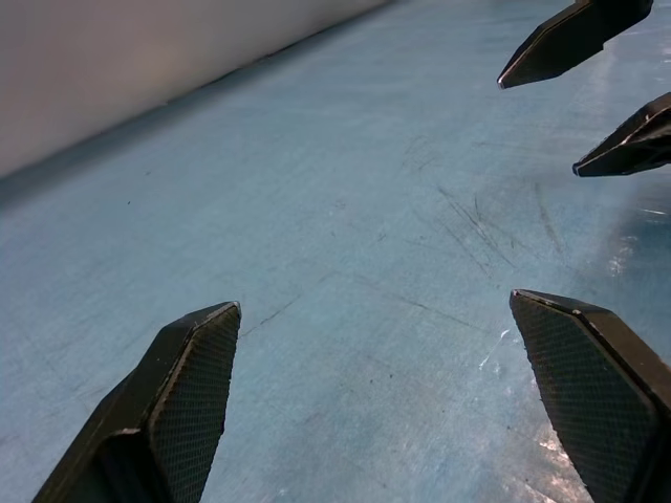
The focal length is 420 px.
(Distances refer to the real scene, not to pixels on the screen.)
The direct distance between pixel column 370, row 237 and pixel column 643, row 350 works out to 17 centimeters.
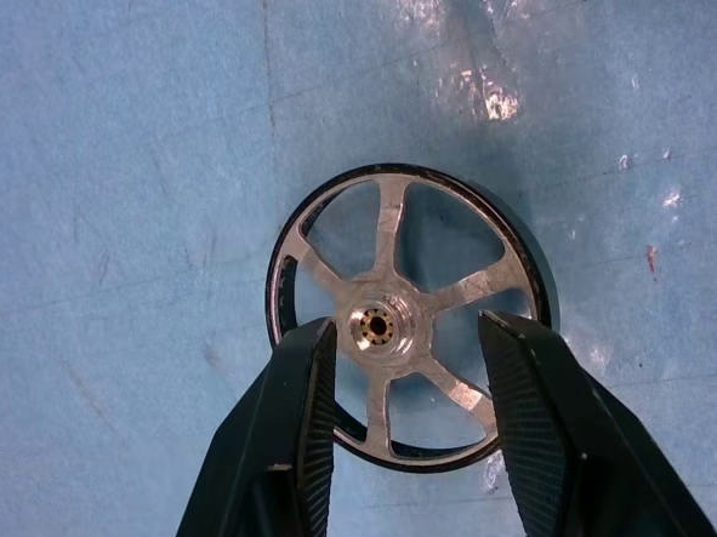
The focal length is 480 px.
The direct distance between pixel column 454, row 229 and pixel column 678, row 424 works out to 9 centimeters.
